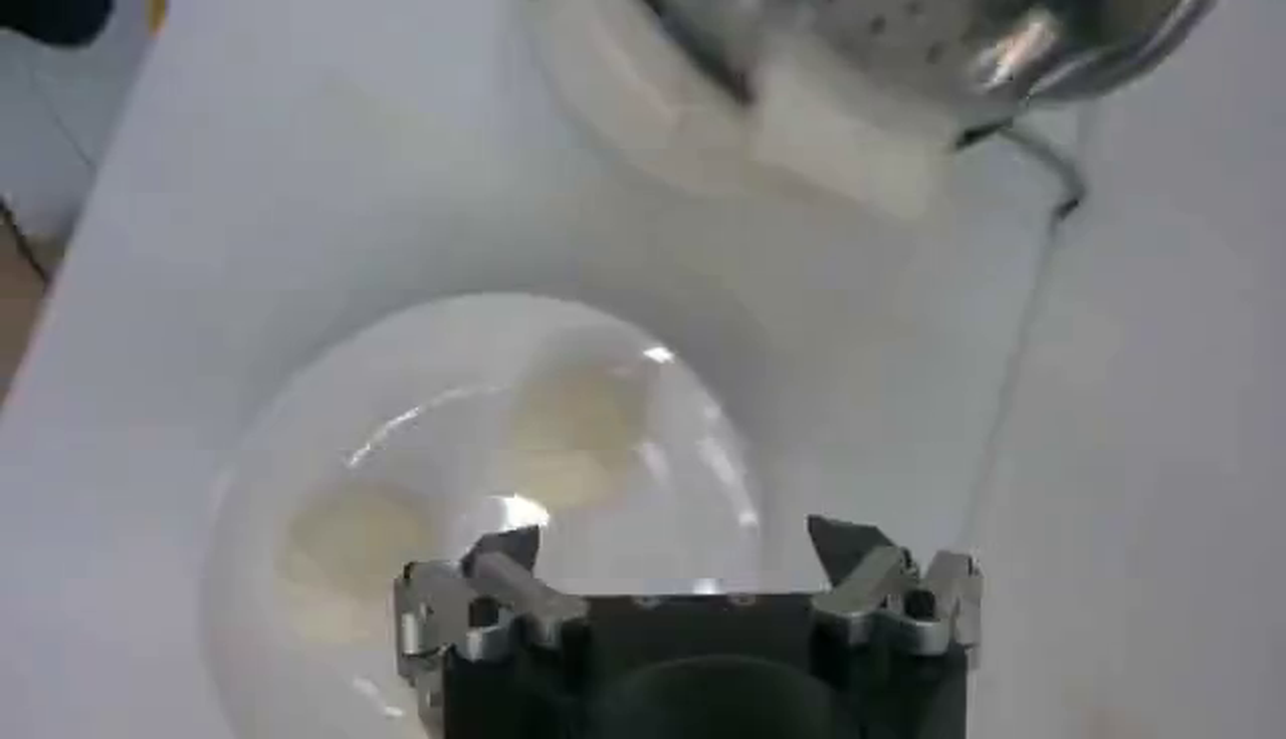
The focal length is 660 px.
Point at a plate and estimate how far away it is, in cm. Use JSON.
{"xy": [503, 412], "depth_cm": 38.0}
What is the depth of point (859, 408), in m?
0.469
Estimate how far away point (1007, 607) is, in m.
0.452
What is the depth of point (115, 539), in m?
0.326
